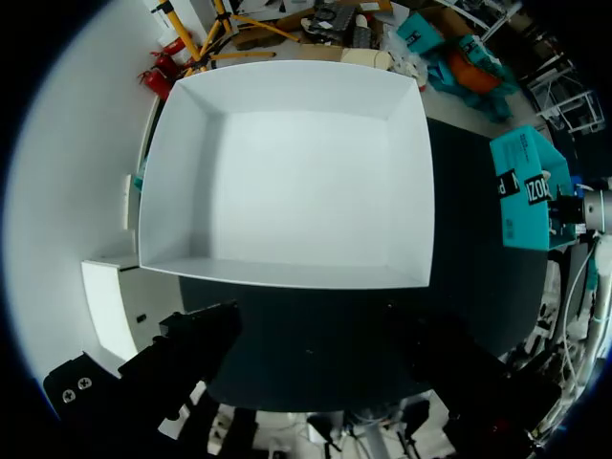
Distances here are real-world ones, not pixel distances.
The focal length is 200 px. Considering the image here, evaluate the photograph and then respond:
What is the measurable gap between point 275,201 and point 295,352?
0.289 metres

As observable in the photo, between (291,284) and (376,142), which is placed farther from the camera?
(376,142)

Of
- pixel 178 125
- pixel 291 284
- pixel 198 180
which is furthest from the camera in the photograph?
pixel 198 180

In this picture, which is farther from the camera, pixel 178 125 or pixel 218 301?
pixel 218 301

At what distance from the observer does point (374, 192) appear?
34.5 cm

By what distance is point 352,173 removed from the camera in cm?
34.3

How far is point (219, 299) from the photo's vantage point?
0.344 m

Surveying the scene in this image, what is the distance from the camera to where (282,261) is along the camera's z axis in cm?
34.5

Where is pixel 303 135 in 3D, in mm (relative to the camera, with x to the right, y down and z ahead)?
(-14, -183, 341)

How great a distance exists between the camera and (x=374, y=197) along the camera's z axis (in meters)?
0.345

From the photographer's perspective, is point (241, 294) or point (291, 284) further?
point (241, 294)

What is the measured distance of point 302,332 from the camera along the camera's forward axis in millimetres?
347

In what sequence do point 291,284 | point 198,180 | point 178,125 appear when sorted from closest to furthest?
point 291,284, point 178,125, point 198,180

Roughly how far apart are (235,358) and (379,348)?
29.8 cm

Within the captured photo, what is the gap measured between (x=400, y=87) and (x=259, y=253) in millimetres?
363

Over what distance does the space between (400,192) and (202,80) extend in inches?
14.62

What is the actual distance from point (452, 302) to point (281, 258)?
1.249ft

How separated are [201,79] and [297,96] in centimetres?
16.9

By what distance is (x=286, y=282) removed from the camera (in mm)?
225

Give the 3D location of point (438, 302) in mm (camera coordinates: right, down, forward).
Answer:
(269, 144, 350)

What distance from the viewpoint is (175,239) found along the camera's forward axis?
29.0 cm

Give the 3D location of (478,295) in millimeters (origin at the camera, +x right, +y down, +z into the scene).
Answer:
(408, 149, 351)

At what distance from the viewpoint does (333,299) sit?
0.346 metres
